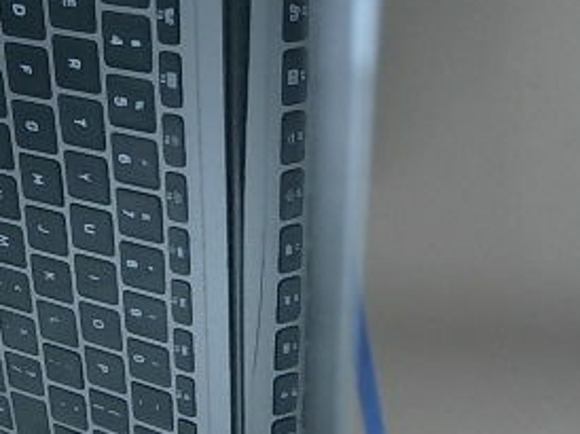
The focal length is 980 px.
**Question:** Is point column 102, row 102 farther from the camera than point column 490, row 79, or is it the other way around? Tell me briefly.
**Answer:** Point column 490, row 79 is further.

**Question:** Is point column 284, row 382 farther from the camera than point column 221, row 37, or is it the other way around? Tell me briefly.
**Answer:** Point column 284, row 382 is further.

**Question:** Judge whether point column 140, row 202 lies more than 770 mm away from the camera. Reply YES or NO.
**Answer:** NO

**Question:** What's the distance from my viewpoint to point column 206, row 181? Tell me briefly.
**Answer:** The depth is 316 mm.

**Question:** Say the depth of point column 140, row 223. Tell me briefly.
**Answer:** 333 mm or so.

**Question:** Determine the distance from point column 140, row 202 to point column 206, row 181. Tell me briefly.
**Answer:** Around 27 mm.

